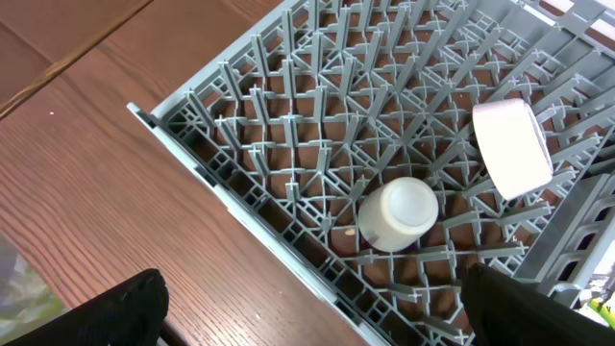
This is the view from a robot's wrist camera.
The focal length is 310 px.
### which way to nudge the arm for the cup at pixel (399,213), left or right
Right

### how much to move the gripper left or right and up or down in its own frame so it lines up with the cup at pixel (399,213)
3.3 in right; 3.6 in down

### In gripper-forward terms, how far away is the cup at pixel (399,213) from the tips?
Approx. 7.0 in

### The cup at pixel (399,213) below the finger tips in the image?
No

